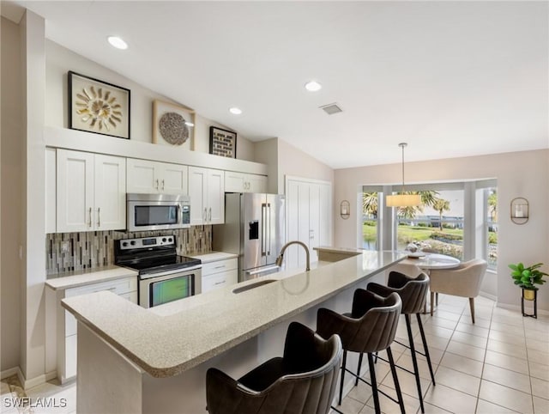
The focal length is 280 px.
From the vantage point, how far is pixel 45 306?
2438 mm

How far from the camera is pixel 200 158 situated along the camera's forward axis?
377 cm

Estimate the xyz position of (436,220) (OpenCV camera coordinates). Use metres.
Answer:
(3.38, 0.28, 5.77)

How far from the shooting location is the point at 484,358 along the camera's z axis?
111 inches

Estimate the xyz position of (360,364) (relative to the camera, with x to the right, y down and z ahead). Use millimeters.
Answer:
(713, 1302, 2279)

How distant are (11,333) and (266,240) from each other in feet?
9.55

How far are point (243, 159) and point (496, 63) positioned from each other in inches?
136

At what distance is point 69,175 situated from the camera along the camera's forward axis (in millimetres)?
2633

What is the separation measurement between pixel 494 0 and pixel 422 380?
9.69 ft

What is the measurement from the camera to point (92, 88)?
10.1ft

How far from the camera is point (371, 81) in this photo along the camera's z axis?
279 cm

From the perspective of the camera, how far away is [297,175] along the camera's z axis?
16.3ft

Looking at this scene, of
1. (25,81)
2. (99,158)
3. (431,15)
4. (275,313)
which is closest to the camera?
(275,313)

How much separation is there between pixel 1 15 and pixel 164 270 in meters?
2.76

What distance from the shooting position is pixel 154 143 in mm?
3533

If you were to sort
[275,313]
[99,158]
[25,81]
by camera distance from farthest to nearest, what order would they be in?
1. [99,158]
2. [25,81]
3. [275,313]

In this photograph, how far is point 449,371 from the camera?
2.58 metres

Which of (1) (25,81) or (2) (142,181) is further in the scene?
(2) (142,181)

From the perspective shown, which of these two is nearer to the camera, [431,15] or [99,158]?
[431,15]

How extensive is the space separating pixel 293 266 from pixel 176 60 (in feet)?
11.5

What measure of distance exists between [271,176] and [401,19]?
2970 millimetres

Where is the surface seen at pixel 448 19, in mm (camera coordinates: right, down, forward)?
(1238, -1336, 1964)

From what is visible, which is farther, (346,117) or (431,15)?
(346,117)
